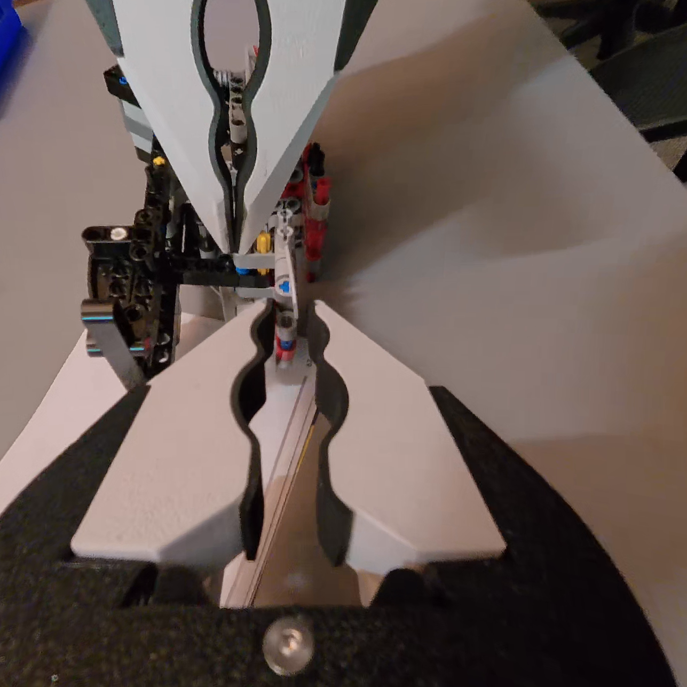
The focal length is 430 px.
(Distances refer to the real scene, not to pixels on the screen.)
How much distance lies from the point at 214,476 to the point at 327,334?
2.14 inches

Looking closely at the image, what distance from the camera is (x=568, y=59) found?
26.7 centimetres

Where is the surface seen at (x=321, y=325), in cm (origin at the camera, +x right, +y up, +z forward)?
(-0.7, 0.5, 12.1)

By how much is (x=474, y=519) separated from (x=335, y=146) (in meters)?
0.23

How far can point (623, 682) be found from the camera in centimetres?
5.4

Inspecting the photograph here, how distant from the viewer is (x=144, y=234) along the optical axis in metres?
0.14

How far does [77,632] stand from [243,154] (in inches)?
6.94

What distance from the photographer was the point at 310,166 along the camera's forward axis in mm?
173

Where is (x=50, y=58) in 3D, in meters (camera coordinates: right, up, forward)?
(-0.268, 0.260, 0.367)

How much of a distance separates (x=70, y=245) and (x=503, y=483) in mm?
264

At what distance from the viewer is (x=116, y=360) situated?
0.388 feet

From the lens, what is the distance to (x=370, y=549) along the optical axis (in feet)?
0.23

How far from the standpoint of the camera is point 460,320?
189 mm

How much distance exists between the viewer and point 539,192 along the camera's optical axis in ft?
0.72

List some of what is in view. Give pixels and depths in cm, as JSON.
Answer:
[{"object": "pale grey table", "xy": [502, 282], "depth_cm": 19.6}]
